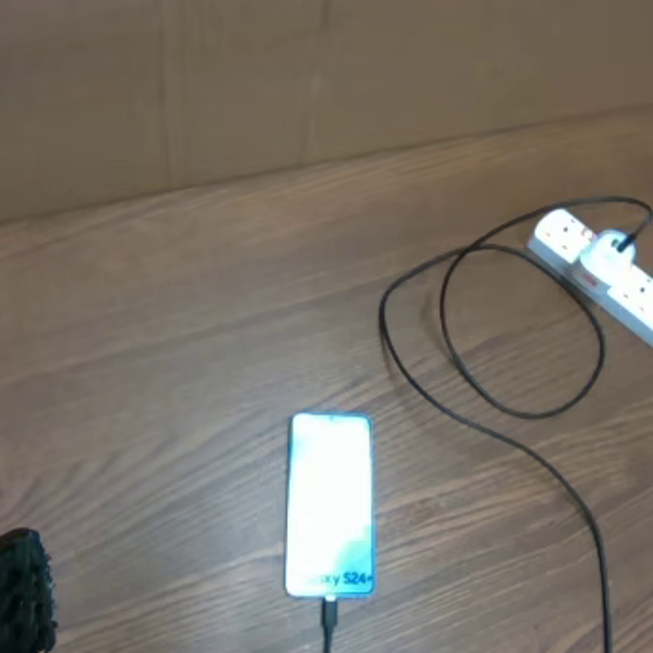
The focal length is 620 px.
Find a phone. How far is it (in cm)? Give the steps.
Position in the image: (330, 532)
Edge pixels: (330, 414), (330, 596)
Apparent size = 596 − 414 = 182 px
Actual size ≈ 15.8 cm
Depth = focal length × actual size ÷ apparent size = 620 × 15.8 ÷ 182 = 53.8 cm
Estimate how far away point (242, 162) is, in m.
0.66
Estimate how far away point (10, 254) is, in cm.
59.1
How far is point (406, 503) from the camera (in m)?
0.57
